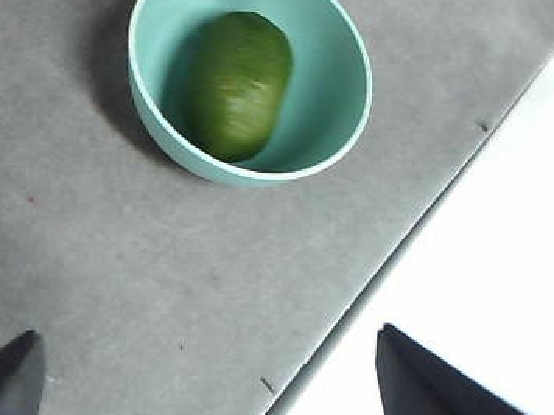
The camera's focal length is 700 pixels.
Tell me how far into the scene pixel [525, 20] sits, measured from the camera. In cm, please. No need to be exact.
That's 50 cm.
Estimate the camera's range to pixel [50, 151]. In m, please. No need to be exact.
The camera is 0.33 m from pixel [50, 151].
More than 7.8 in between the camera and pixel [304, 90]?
yes
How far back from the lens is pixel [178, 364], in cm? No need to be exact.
About 33 cm.
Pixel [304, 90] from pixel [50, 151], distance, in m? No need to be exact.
Looks like 0.14 m.
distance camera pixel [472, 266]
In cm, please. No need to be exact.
It's roughly 42 cm from the lens.
